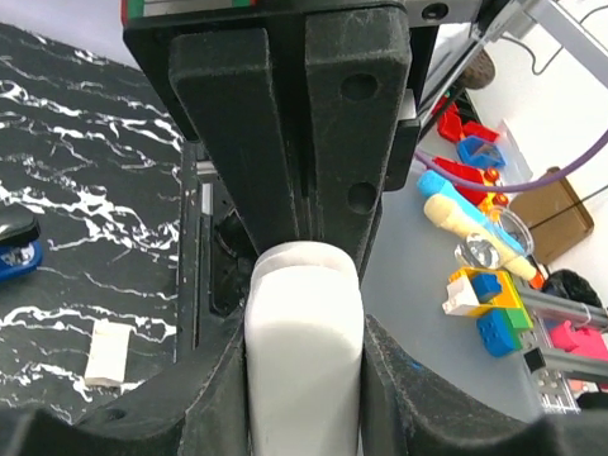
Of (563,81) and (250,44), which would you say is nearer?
(250,44)

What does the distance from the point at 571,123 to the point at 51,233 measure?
273.0cm

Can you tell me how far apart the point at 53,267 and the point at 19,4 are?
0.37m

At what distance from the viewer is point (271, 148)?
0.12m

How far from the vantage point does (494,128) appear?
9.880 feet

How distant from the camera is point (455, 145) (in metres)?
2.82

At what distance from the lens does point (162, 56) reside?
11.3cm

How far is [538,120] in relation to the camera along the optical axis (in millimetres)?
2760

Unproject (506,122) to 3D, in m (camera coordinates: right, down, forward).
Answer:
(1.197, -0.623, 2.955)

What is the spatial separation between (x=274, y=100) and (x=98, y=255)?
425 millimetres

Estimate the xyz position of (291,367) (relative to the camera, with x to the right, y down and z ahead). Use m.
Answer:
(-0.003, 0.032, 0.112)

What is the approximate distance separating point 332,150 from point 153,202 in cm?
46.9

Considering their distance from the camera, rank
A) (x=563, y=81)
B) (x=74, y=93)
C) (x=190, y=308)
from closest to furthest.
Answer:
(x=190, y=308) < (x=74, y=93) < (x=563, y=81)

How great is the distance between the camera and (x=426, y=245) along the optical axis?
0.77 m

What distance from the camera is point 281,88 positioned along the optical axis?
11.5 cm

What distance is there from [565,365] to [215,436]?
78.9cm

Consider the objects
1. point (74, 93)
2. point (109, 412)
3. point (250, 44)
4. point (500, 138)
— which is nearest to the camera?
point (109, 412)

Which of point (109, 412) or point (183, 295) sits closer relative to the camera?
point (109, 412)

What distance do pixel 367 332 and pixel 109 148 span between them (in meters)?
0.52

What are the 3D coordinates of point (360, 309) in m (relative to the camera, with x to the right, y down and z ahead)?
(0.013, 0.019, 0.117)

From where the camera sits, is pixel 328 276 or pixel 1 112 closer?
pixel 328 276

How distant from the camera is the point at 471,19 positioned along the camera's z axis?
0.12 metres

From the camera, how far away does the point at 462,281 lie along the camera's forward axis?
27.85 inches
